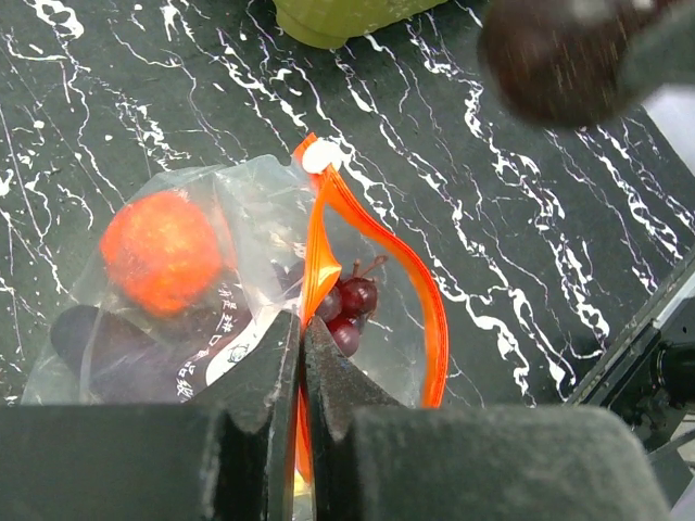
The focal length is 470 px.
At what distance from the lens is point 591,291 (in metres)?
0.499

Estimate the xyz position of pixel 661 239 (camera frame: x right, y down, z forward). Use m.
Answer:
(0.356, -0.024, 0.562)

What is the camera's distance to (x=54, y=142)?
0.330 m

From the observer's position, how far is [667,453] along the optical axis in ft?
1.582

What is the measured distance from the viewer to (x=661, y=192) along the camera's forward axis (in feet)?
1.915

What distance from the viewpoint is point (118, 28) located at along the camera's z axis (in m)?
0.372

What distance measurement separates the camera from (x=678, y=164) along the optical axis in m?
0.610

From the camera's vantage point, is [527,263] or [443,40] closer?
[527,263]

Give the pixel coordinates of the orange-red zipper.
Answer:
(434, 315)

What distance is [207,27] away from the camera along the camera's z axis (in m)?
0.404

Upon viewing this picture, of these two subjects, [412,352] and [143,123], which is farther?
[412,352]

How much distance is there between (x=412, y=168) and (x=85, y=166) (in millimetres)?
281

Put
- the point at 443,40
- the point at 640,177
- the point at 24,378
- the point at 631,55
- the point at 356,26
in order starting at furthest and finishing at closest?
the point at 640,177 > the point at 443,40 > the point at 356,26 > the point at 24,378 > the point at 631,55

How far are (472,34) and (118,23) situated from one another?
1.200 ft

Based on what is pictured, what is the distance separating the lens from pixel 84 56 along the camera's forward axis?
0.354 m

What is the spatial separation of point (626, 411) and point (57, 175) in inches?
21.27

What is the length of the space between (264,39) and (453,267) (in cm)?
27.0

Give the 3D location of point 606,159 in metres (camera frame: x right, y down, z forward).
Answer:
(0.295, -0.116, 0.561)
